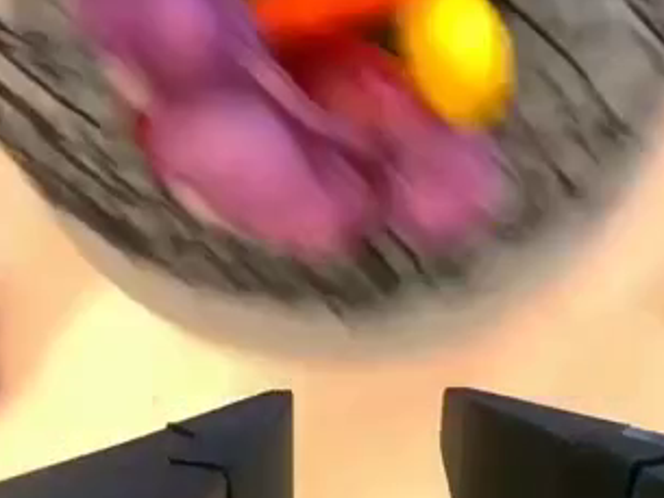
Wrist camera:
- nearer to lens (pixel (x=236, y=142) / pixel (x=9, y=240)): pixel (x=236, y=142)
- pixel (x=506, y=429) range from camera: 8.8 cm
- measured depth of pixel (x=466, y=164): 26.9 cm
